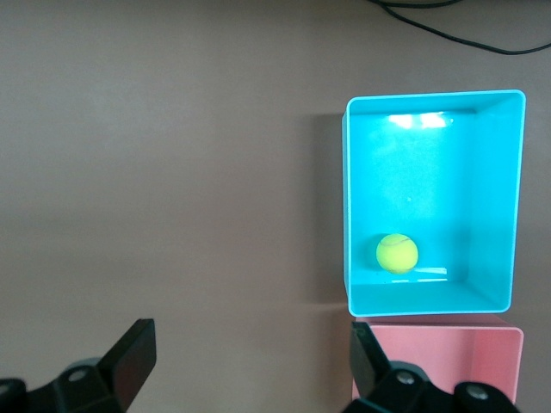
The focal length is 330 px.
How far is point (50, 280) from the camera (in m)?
0.609
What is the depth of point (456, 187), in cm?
55.9
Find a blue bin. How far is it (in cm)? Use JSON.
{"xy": [431, 163], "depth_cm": 55.4}
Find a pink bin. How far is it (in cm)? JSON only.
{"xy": [477, 348], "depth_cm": 59.6}
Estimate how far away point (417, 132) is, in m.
0.547
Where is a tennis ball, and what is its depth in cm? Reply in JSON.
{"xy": [397, 249], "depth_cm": 52.9}
